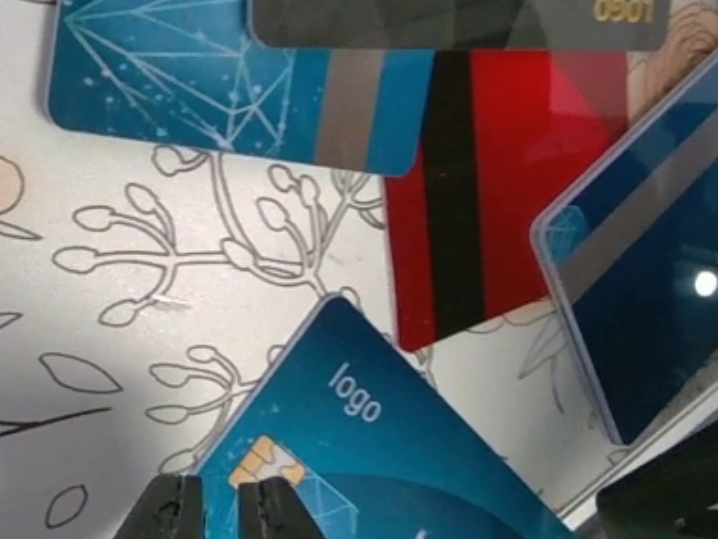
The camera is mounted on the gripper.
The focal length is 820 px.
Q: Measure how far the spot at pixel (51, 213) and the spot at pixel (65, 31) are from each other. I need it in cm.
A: 2.1
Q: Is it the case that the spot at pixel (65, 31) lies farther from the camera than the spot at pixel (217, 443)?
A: No.
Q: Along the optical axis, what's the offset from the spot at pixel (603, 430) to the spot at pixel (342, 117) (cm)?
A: -5.6
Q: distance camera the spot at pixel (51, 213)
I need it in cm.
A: 9.0
